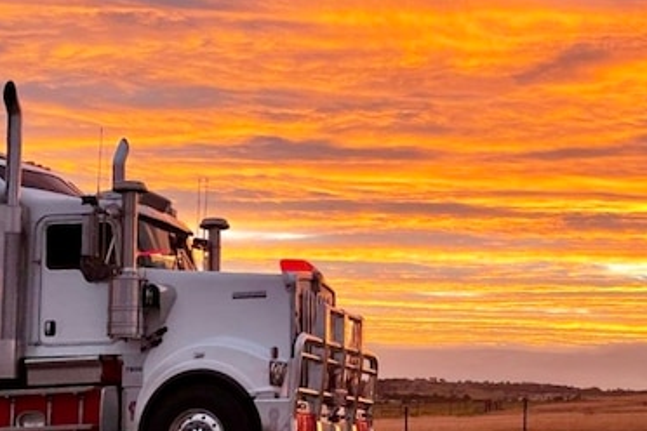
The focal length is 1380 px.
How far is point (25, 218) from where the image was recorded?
17728 mm

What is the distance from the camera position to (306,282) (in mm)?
17138

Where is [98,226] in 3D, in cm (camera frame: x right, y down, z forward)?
(-273, 15, 1713)

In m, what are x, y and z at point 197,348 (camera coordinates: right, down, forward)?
(-1.51, 1.61, 16.73)

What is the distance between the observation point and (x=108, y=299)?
17203 mm

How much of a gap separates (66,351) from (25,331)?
63 centimetres

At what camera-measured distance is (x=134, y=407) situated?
671 inches

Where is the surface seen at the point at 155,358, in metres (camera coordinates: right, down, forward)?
(-2.04, 1.76, 17.05)

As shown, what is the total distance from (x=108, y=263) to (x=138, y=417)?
76.0 inches

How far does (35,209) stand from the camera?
58.3 feet

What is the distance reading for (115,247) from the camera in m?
17.3

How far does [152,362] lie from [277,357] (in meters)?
1.61

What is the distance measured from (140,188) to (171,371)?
232cm

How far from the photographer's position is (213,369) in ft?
54.3

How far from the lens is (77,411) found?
56.7ft

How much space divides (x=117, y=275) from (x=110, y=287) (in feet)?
0.63

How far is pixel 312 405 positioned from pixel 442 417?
46.7 m

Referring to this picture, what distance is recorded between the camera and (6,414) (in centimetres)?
1761
